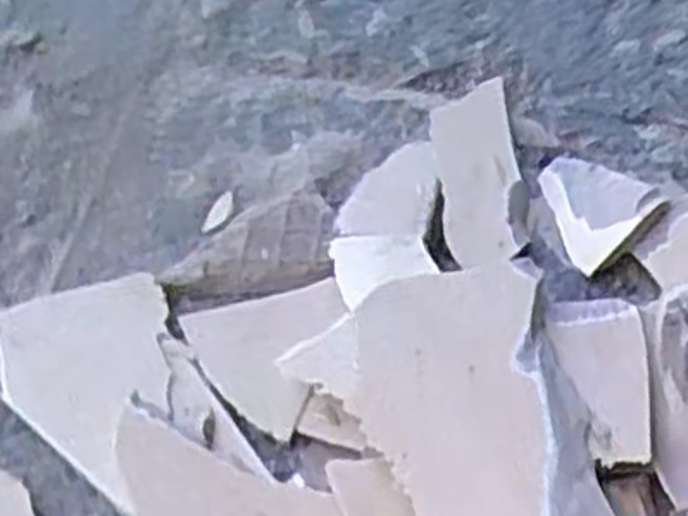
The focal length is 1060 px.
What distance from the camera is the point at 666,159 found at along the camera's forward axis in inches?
25.97

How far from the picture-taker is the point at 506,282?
0.595m

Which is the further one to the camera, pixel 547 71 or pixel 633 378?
pixel 547 71

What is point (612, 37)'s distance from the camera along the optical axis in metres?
0.730

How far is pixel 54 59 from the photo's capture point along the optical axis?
0.702 metres

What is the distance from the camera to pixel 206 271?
0.631 metres

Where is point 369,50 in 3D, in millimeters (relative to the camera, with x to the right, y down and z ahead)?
(18, -139, 727)

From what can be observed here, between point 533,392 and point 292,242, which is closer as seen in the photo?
point 533,392

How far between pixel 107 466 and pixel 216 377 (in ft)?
0.249

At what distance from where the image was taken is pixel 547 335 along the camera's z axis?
57.7 centimetres

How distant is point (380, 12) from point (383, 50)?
3.0cm

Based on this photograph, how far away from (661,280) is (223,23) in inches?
13.04

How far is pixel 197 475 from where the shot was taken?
56.0 centimetres

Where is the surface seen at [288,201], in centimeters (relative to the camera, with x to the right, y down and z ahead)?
(-3.3, -3.4, 66.2)

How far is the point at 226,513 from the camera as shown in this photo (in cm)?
54.7

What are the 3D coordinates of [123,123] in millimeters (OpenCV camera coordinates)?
(-137, -83, 690)

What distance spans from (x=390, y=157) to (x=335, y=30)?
0.365 feet

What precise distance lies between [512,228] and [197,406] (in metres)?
0.213

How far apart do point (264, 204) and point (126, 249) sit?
86 millimetres

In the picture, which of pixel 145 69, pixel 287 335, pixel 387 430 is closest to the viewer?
pixel 387 430

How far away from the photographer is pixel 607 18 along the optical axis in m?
0.739

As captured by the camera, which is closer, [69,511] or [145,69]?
[69,511]

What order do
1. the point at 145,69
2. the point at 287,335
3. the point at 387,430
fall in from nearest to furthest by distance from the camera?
the point at 387,430 → the point at 287,335 → the point at 145,69
